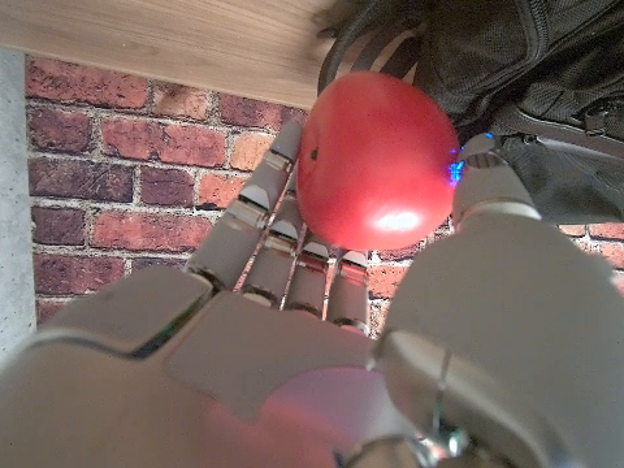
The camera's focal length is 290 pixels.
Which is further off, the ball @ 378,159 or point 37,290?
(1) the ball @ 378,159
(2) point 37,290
2
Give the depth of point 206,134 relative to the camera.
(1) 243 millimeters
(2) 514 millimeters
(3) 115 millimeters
2
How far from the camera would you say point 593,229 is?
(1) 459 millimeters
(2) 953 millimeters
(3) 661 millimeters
3
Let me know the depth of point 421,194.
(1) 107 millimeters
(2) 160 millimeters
1
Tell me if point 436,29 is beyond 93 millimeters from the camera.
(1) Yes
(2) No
1
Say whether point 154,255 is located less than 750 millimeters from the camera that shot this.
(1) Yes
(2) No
1
